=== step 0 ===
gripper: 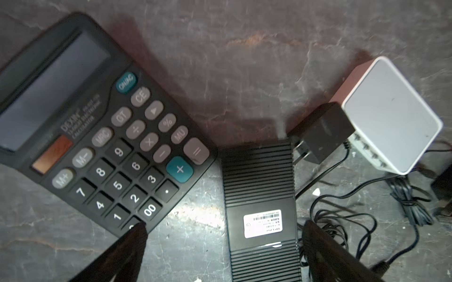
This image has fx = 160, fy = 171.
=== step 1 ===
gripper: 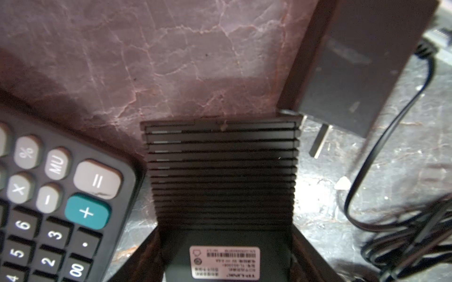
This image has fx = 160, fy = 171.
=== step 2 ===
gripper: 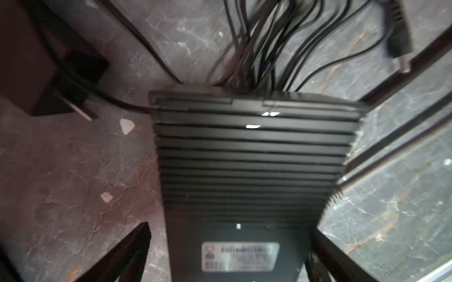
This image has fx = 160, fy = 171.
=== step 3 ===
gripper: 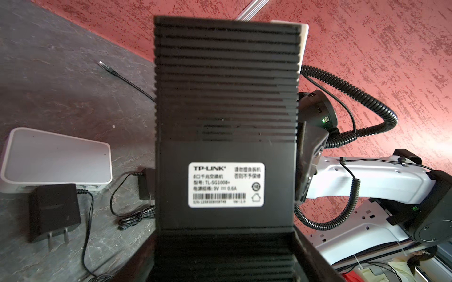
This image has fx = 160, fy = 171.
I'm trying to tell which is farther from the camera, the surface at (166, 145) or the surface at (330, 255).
The surface at (330, 255)
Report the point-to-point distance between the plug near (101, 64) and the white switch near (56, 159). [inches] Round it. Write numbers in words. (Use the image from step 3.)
Eleven inches
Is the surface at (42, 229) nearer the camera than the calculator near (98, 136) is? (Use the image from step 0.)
No
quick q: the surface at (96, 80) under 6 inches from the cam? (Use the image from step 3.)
No
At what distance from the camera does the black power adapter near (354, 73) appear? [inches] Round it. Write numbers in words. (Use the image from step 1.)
Two inches
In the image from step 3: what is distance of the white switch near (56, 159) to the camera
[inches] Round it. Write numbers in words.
Eight inches
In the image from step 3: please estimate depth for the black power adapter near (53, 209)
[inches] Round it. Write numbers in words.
Seven inches
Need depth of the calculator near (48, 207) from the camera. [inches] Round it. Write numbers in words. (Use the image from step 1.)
Three inches
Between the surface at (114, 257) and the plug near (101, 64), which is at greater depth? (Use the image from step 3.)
The plug near (101, 64)
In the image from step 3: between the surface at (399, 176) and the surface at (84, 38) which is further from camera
The surface at (84, 38)
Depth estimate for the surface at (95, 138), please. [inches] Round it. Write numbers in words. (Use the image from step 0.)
Five inches
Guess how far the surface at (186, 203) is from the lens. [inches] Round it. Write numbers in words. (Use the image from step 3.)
Three inches
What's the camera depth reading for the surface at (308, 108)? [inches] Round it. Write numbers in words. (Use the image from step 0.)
Seven inches
